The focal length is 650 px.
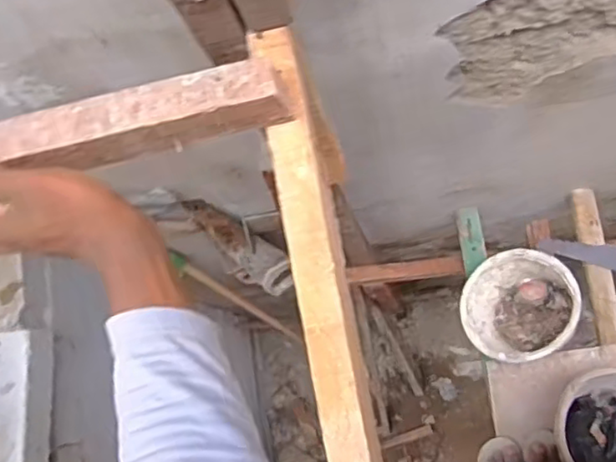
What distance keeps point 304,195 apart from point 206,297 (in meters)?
1.230

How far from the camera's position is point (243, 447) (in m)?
0.444

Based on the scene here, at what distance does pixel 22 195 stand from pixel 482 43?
597 mm

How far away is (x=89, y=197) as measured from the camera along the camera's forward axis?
497 mm

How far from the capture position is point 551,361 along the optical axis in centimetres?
136.5

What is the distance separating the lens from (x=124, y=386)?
466mm

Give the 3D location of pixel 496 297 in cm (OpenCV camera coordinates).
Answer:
(43.0, 14.9, 141.4)

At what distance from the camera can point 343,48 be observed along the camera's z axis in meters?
0.817

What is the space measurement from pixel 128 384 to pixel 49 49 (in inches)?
18.80

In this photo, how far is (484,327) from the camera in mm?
1373

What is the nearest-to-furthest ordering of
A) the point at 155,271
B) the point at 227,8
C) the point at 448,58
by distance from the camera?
the point at 155,271 → the point at 227,8 → the point at 448,58

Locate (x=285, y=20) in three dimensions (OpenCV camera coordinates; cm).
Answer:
(-1.3, -17.8, 58.9)

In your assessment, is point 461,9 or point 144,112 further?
point 461,9

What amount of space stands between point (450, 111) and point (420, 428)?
5.731ft

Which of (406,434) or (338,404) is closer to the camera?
(338,404)

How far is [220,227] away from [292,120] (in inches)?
33.05

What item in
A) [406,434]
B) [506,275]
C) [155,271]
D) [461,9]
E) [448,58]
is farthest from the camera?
[406,434]

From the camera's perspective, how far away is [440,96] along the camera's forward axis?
97.0 cm

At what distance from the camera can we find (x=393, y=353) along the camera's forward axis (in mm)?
2419

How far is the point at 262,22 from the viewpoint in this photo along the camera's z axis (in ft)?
1.928

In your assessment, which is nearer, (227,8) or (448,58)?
(227,8)

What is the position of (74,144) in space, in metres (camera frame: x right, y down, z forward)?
(-0.174, -0.065, 0.561)

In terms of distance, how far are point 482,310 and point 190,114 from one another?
1.015 meters
